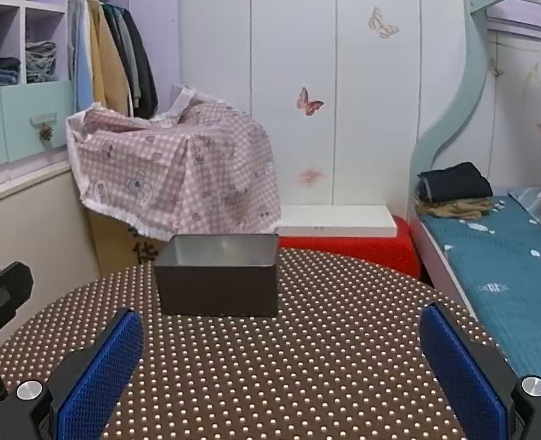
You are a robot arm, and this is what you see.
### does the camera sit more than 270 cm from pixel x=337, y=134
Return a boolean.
False

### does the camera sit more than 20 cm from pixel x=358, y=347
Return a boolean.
True

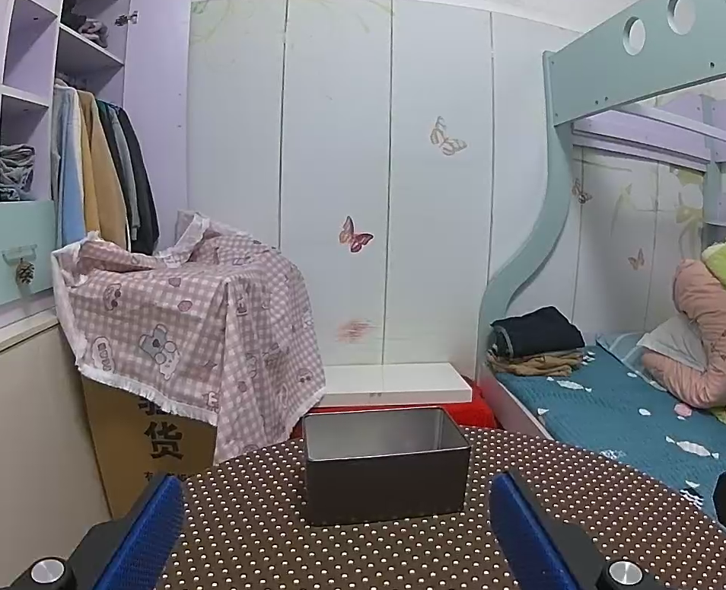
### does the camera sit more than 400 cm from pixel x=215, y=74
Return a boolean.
False

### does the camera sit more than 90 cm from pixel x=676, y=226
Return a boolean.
True

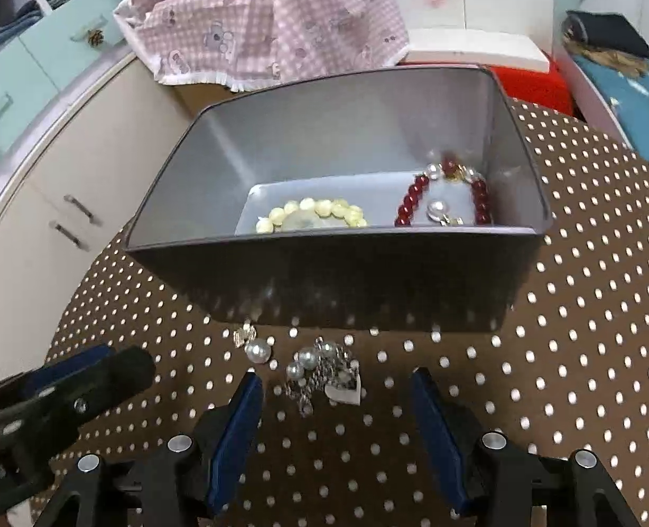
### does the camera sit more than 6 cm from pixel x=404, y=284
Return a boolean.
True

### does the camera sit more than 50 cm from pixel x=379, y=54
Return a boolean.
True

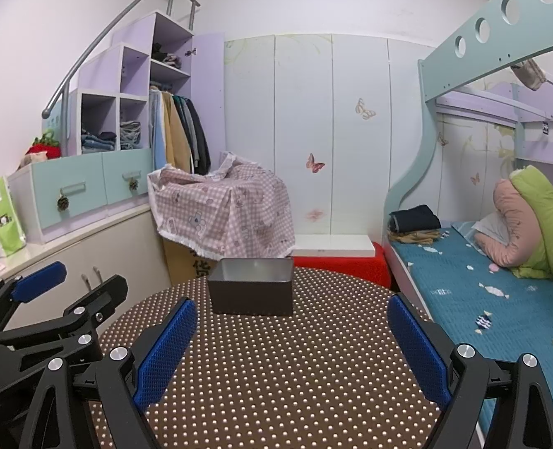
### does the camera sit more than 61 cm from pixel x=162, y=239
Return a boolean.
True

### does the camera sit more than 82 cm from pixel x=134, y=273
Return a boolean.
True

